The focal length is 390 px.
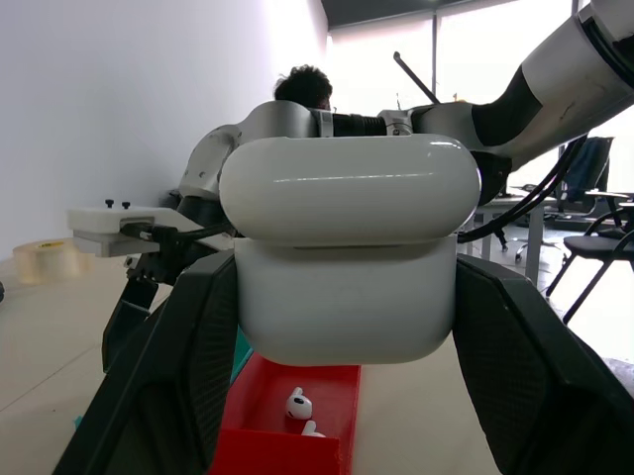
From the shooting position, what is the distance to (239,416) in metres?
0.260

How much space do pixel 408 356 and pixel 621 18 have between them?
26.8cm

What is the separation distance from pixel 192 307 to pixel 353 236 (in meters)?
0.034

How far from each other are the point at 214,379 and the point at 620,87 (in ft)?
0.975

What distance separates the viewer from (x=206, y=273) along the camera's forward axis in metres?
0.080

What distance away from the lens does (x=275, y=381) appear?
0.318 metres

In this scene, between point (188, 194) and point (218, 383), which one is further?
point (188, 194)

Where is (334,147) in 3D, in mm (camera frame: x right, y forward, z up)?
(4, 79, 19)

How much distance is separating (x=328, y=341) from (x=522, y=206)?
288mm

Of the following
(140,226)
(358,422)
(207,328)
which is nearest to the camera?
(207,328)

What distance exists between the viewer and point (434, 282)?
84 millimetres

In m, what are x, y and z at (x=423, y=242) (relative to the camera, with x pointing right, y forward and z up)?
(0.023, 0.083, -0.001)

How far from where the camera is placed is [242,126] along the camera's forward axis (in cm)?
29.1

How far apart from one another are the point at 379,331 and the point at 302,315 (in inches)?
0.67

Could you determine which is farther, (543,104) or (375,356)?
(543,104)

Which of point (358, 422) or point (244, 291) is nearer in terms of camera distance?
point (244, 291)

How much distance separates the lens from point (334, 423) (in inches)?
10.87

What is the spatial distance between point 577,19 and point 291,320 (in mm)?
291

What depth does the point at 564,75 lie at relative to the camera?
0.255 metres

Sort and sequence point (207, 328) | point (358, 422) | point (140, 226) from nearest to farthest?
point (207, 328)
point (140, 226)
point (358, 422)

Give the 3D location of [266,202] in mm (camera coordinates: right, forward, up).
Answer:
(-10, 77, 7)

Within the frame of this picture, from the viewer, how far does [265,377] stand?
0.308m

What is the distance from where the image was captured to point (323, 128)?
0.281 metres
